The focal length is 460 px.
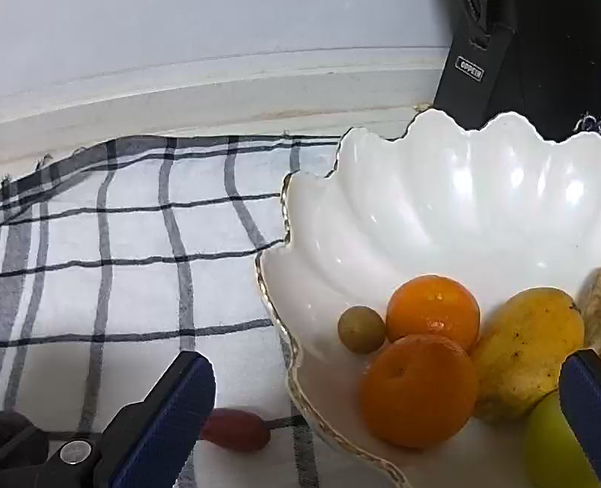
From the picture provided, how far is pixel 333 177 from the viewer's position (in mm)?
257

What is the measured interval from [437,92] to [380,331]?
0.303 meters

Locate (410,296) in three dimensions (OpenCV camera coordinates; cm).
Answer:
(5.1, 2.5, 21.1)

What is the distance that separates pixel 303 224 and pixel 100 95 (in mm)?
289

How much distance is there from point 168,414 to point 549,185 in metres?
0.287

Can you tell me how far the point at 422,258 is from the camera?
27.7 centimetres

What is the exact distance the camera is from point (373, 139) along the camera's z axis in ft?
0.908

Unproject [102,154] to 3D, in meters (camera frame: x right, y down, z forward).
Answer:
(-0.171, -0.073, 0.364)

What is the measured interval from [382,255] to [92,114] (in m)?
0.311

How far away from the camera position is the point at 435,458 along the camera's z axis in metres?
0.169

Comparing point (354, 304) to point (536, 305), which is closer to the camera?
point (536, 305)

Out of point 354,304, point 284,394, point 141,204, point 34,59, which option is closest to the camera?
point 284,394

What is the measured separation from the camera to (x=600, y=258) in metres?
0.262

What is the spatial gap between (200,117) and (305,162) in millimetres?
130

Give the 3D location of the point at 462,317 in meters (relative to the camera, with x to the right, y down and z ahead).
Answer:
(0.073, 0.034, 0.200)

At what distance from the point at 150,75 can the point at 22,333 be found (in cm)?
26.5

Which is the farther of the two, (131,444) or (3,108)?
(3,108)

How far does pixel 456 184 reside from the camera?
296mm

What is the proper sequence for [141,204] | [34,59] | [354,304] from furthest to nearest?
[34,59] > [141,204] > [354,304]

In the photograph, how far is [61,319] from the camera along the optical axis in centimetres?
25.6

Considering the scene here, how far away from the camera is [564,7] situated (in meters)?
0.301

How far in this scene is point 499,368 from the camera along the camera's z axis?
180 mm

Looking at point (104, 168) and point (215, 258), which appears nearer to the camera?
point (215, 258)
